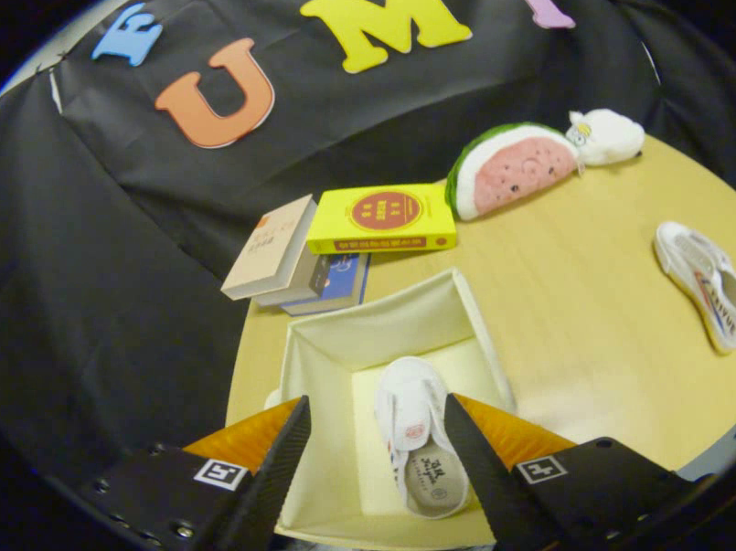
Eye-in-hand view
- How far off is the yellow book at (376, 218) from the storage box at (343, 477)?
- 46.6 centimetres
- The yellow book at (376, 218) and the storage box at (343, 477): which of them is farther from the lens?
- the yellow book
- How long does the yellow book at (376, 218) measure from end to end?
- 25.7 centimetres
- What's the z-distance of the shoe at (412, 392) from the camera?
- 32.1 centimetres
